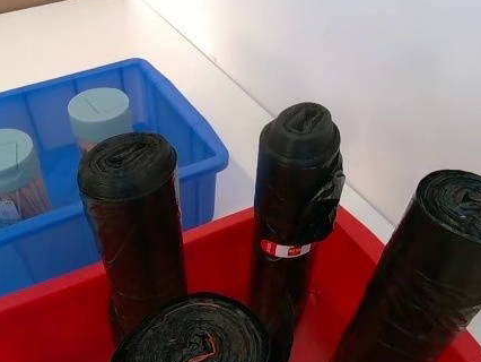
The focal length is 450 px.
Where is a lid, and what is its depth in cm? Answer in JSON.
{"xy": [1, 156], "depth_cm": 31.6}
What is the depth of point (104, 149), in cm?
19.0
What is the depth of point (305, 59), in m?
0.405
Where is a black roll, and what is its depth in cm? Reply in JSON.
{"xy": [469, 238], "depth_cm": 15.9}
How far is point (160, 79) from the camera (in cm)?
40.3
